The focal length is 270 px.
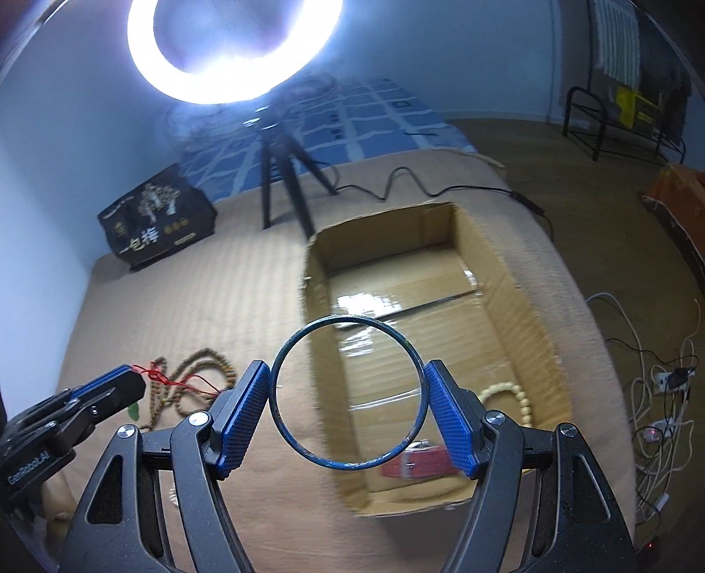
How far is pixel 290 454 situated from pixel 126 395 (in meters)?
0.158

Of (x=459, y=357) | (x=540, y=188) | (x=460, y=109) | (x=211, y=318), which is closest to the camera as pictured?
(x=459, y=357)

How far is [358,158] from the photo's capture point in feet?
1.688

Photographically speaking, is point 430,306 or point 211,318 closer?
point 430,306

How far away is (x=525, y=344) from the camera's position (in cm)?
19.1

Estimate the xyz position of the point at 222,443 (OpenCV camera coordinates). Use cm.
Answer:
(-3.7, 4.5, 6.6)

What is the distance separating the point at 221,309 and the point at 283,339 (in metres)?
0.112

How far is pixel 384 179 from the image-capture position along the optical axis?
1.406 ft

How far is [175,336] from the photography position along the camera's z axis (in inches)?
12.75

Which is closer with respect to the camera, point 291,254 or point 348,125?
point 291,254

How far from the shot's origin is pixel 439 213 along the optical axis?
0.903ft

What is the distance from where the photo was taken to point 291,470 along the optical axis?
0.668 ft

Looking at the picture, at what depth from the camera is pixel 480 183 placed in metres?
0.384

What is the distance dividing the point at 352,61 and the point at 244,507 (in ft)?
5.485

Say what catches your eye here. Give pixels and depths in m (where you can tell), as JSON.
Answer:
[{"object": "cardboard box", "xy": [543, 352], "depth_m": 0.168}, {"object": "blue bangle", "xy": [348, 390]}]

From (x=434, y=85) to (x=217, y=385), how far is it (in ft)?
5.559

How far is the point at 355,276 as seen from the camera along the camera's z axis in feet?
1.004

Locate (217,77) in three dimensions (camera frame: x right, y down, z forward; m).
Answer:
(-0.148, -0.246, 0.209)
